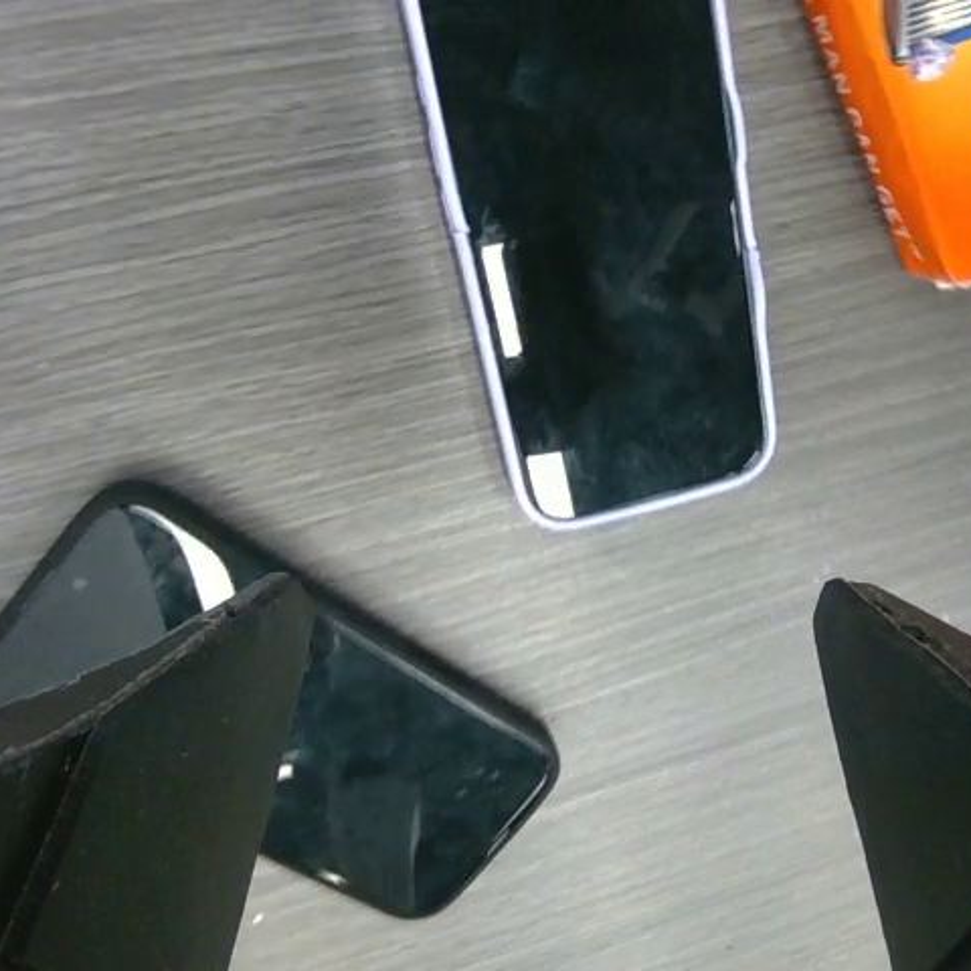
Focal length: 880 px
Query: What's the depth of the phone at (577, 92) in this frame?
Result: 21.1 cm.
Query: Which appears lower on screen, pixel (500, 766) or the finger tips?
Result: Pixel (500, 766).
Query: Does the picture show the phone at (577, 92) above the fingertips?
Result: Yes.
